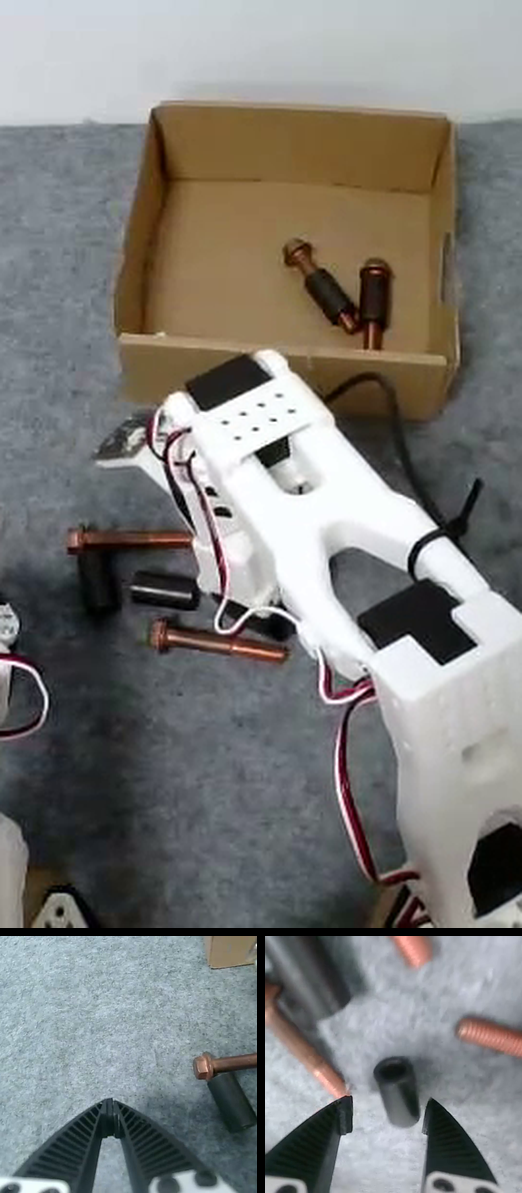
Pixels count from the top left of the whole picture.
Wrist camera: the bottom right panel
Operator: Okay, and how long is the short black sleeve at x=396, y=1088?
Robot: 3.7 cm.
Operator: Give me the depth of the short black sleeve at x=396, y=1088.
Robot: 10.3 cm.
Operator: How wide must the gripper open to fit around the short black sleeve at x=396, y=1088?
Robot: 1.7 cm.
